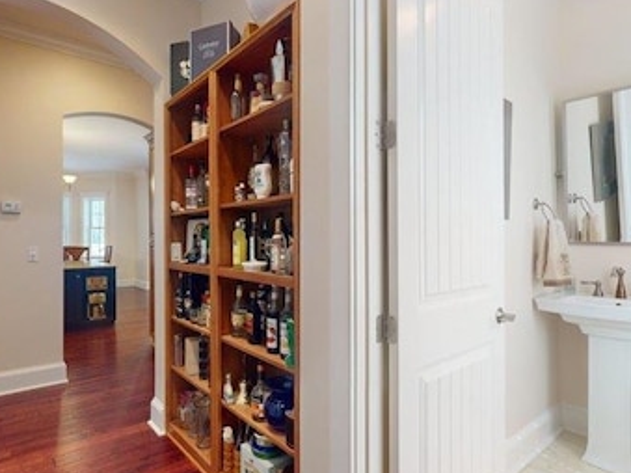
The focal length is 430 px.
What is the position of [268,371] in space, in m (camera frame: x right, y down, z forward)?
(-0.25, 0.66, 2.10)

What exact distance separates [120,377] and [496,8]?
11.8ft

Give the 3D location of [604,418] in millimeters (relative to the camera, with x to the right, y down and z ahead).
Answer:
(1419, 911, 2317)

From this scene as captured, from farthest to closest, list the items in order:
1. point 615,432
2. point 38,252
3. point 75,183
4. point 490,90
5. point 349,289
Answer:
point 75,183
point 38,252
point 615,432
point 490,90
point 349,289

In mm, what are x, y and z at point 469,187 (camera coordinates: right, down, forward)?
(548, -180, 1644)

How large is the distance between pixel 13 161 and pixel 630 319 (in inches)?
156

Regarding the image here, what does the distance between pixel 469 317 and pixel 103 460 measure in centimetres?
197

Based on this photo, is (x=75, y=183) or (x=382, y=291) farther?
(x=75, y=183)

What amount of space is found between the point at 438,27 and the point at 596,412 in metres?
2.06

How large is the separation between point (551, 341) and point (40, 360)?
3.58 metres

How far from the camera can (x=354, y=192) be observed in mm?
1286

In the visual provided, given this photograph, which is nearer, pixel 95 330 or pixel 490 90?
pixel 490 90

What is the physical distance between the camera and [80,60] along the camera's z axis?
333cm

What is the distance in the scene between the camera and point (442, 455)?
1.49 m

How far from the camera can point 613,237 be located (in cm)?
258

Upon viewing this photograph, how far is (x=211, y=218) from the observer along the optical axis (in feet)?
6.46

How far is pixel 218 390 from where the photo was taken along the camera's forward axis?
1991mm

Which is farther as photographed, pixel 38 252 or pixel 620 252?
pixel 38 252

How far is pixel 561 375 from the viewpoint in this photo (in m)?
2.73

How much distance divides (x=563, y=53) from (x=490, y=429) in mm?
2251

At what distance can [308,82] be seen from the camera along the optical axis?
1436 millimetres

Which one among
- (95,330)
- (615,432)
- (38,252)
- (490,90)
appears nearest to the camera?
(490,90)

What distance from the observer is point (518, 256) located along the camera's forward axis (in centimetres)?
236
